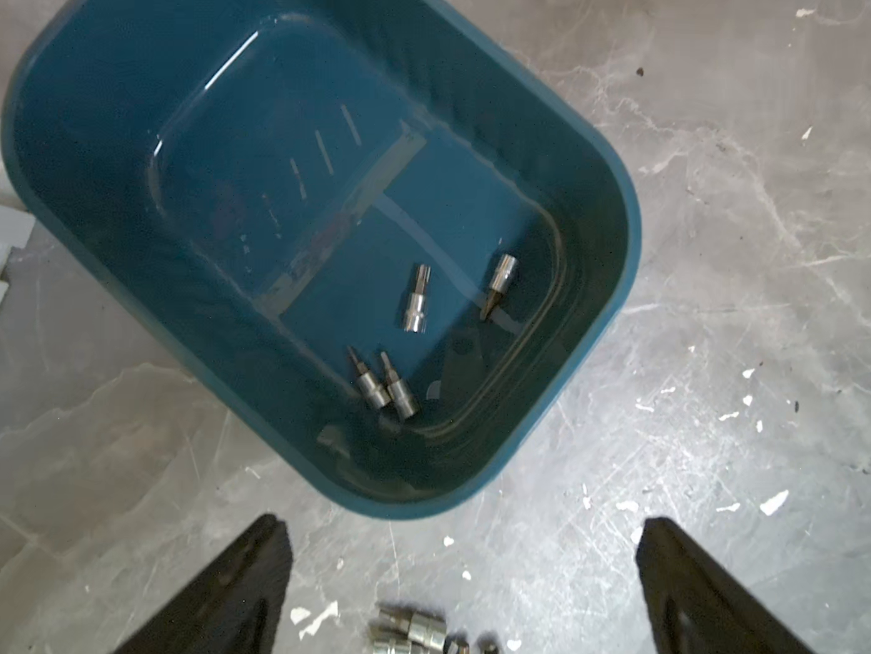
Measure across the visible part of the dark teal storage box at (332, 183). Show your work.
Real size ≈ 16.4 cm
Edge pixels: (176, 355), (475, 28)
Size in the image = √((475 − 176)² + (355 − 28)²) = 443 px
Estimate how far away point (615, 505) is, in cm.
21.6
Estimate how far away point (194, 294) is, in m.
0.195
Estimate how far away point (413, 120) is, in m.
0.230
